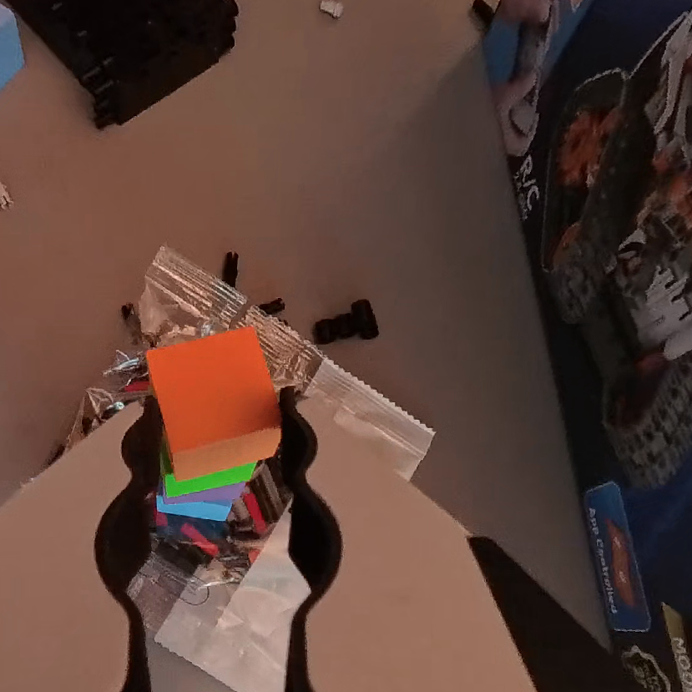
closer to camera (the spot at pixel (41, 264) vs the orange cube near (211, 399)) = orange cube near (211, 399)
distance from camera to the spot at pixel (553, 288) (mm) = 301
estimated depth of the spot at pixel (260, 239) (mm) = 293
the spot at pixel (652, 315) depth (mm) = 241
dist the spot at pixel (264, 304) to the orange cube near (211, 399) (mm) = 140
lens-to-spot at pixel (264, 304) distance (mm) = 282
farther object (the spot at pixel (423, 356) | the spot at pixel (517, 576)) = spot at pixel (423, 356)
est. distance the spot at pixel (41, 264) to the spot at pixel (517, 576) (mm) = 234
